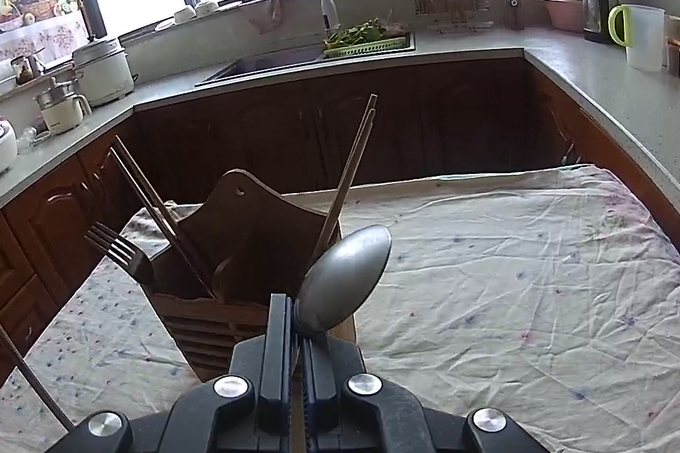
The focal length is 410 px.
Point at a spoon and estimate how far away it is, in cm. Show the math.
Location: (344, 280)
Edge pixels: (299, 330), (385, 227)
Span in the image = √((385 − 299)² + (330 − 227)²) = 134 px
True span ≈ 3.6 cm
Distance from the camera = focal length × true span ÷ span in the image = 410 × 3.6 ÷ 134 = 11.0 cm
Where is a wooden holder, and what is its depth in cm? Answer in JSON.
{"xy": [241, 270], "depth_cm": 30.1}
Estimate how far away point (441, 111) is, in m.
1.232
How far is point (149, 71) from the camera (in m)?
2.091
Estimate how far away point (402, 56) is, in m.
1.175
